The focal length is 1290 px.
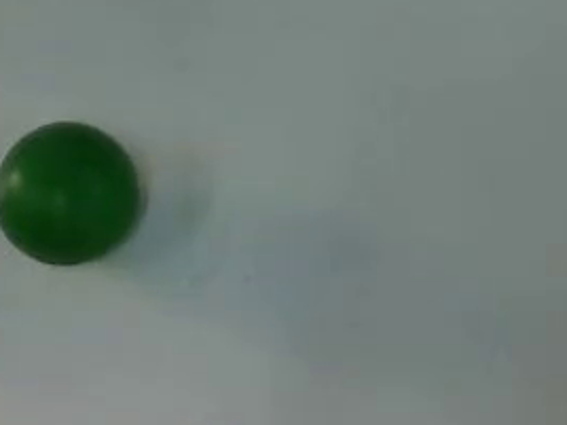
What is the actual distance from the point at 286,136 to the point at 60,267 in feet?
0.279

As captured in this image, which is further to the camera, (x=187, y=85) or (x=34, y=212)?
(x=187, y=85)

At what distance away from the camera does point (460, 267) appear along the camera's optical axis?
40.3 centimetres

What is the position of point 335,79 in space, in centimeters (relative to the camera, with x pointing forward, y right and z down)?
(43.3, 1.7, -4.5)

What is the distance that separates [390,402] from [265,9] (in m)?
0.145

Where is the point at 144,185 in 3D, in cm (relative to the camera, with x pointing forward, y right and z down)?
(42.4, -4.6, -0.9)

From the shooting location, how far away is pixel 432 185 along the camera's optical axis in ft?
1.361

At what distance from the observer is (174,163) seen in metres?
0.426

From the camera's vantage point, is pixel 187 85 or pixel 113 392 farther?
pixel 187 85

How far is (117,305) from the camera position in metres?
0.409

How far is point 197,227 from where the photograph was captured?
1.366ft

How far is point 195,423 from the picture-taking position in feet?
1.287

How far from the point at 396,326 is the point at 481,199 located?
0.166 ft

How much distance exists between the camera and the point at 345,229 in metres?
0.412

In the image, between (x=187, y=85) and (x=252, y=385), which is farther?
(x=187, y=85)

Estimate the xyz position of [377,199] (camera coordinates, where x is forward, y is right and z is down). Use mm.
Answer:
(415, 30, -4)

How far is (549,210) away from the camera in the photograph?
0.408 meters

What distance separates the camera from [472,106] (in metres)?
0.424

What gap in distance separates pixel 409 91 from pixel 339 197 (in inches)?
1.76

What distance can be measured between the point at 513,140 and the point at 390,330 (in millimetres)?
76
